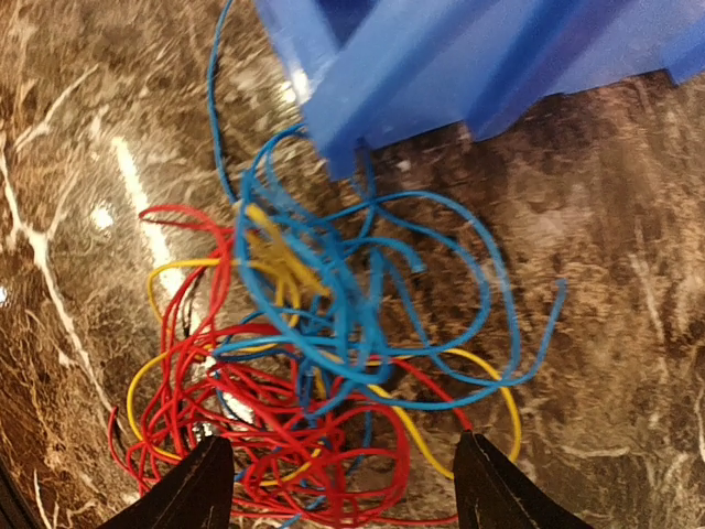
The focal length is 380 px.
Is the blue bin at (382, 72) left or right of the gripper, and by how much (cm)? Leave out the unit. Count right as positive.
0.7

How far past the fingertips, in the pointing direction, is the blue bin (cm)? Leave out the unit.
0.9

